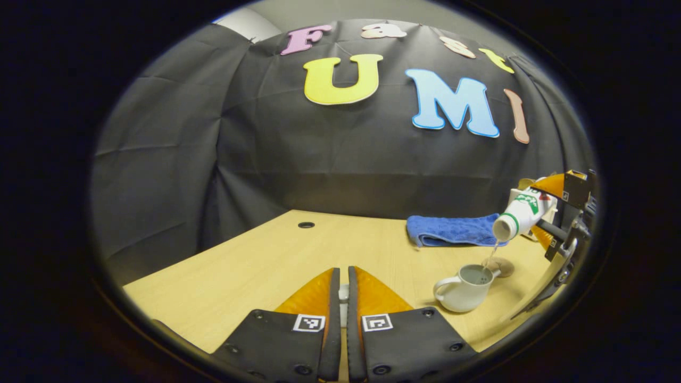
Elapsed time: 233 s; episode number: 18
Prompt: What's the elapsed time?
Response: 233 s

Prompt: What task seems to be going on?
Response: Pouring from a bottle into a cup

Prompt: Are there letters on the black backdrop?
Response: Yes, there are colourful letters on the black backdrop.

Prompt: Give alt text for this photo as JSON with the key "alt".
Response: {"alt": "Fisheye view of a gripper over a wooden table, with a second gripper pouring from a white bottle into a pale cup near a blue towel."}

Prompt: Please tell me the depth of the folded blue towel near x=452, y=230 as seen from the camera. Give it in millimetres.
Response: 399 mm

